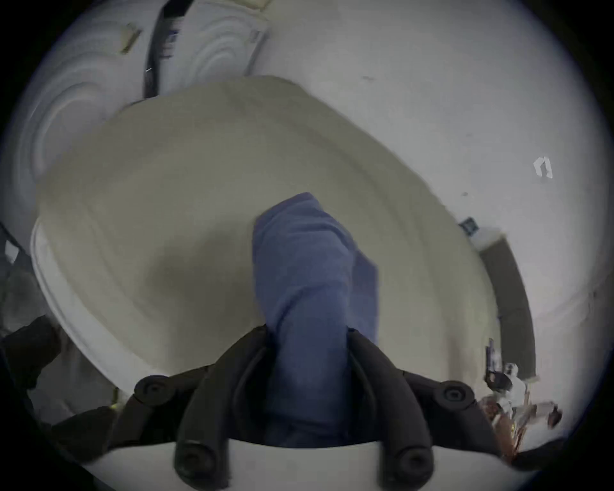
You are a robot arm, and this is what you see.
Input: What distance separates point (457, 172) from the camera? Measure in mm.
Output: 841
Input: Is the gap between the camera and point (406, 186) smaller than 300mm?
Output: No
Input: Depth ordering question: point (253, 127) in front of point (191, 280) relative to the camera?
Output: No
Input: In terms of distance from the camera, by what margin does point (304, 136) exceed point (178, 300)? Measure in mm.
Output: 269
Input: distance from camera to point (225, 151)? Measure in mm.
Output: 271
